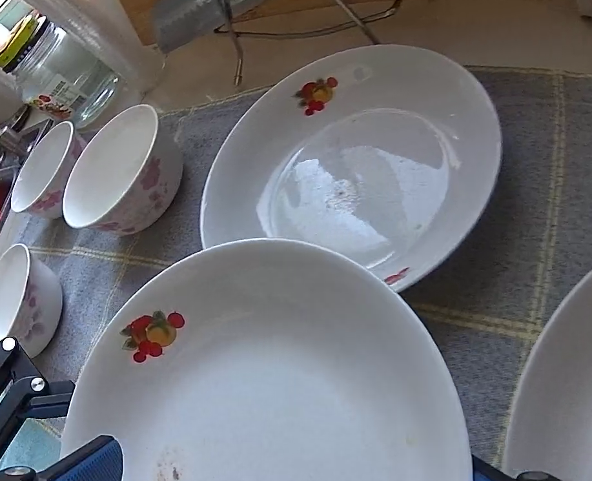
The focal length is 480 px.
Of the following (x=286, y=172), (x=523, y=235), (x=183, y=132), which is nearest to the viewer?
(x=523, y=235)

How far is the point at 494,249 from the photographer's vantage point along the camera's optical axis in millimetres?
219

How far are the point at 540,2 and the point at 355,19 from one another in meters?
0.134

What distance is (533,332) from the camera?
0.191m

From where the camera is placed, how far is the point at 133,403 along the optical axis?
179 mm

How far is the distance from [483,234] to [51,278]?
0.340 meters

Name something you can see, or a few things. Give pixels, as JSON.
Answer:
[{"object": "bowls", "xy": [123, 175]}]

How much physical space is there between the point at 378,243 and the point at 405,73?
0.108 metres

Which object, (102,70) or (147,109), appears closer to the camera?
(147,109)

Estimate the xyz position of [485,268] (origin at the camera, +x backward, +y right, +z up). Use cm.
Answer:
(-21.7, 9.0, -1.1)

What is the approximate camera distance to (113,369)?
18.0cm

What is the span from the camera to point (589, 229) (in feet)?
0.648

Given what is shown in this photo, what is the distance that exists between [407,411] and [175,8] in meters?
0.360

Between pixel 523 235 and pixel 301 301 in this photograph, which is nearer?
pixel 301 301

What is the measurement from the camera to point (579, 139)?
220 millimetres

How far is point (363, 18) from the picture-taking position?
289 millimetres

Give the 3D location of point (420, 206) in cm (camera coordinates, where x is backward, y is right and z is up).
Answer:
(-24.5, 6.5, 1.9)

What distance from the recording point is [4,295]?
0.399 metres
